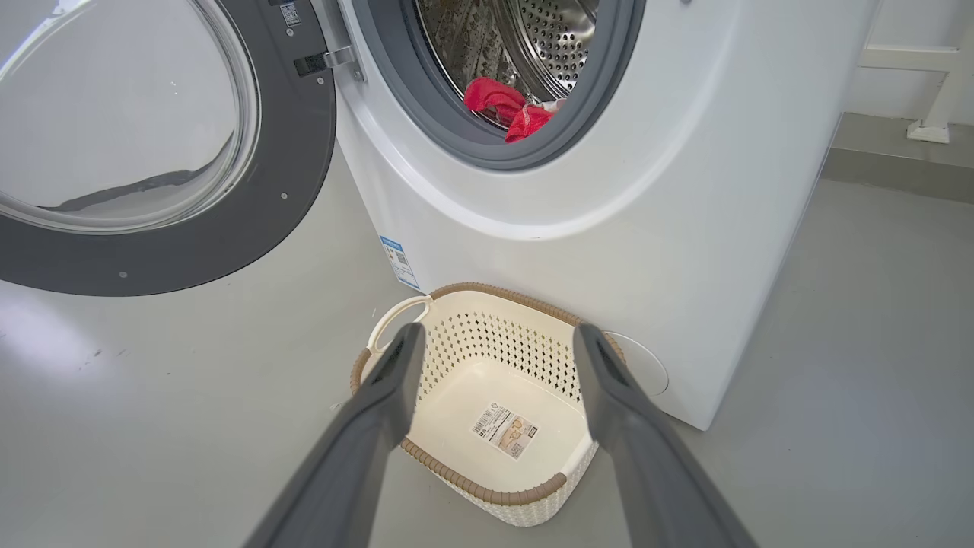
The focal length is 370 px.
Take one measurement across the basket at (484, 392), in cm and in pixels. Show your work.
Actual size ≈ 23.0 cm
Endpoints: (433, 472), (542, 302)
Apparent size = √((542 − 433)² + (472 − 302)²) = 202 px
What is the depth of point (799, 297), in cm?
57.1
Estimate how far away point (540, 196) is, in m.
0.402
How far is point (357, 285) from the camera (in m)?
0.815
